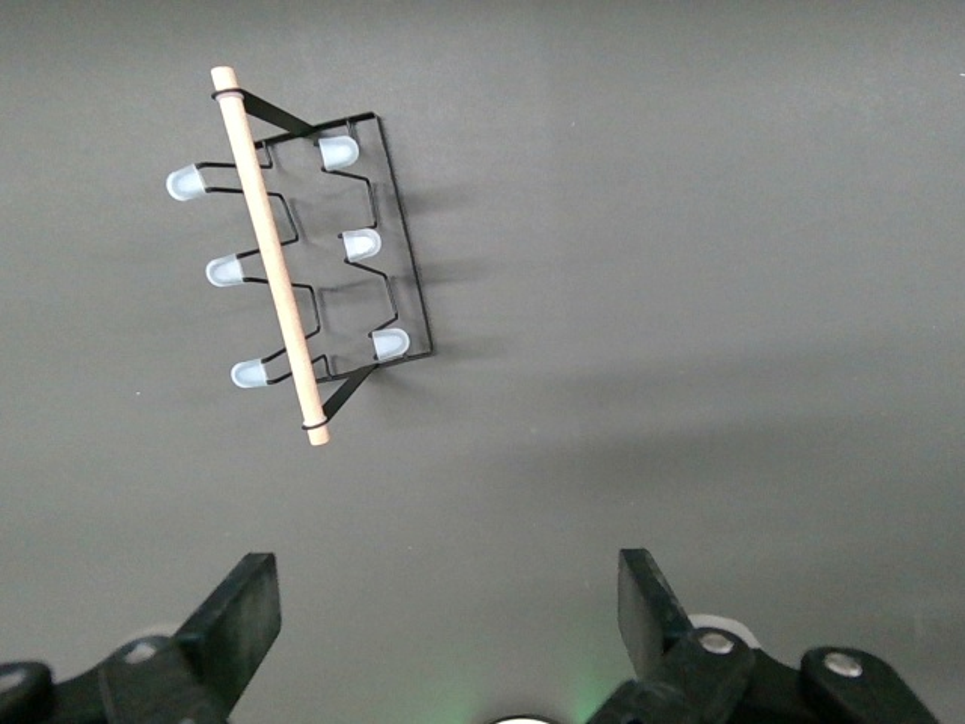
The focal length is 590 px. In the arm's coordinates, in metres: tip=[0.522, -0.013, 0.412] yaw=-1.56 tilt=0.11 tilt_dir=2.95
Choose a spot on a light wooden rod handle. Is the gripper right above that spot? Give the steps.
Light wooden rod handle: at (226, 82)
Spot straight below the gripper: (485, 351)
Gap right in the picture ≈ -0.151 m
Gap up in the picture ≈ 0.199 m
Picture right, in the arm's axes = (cos(yaw), sin(yaw)) = (cos(-1.56), sin(-1.56)) = (0.011, -1.000)
Picture up, in the arm's axes = (-sin(yaw), cos(yaw)) = (1.000, 0.011)
Move = gap right * picture right + gap up * picture up = -0.151 * (0.011, -1.000) + 0.199 * (1.000, 0.011) = (0.197, 0.153) m
Goal = tip + move = (0.522, -0.013) + (0.197, 0.153) = (0.719, 0.140) m
Distance to move = sqrt(0.197^2 + 0.153^2) = 0.249 m
Lined up (within 0.02 m)? 0.249 >= 0.02, so no
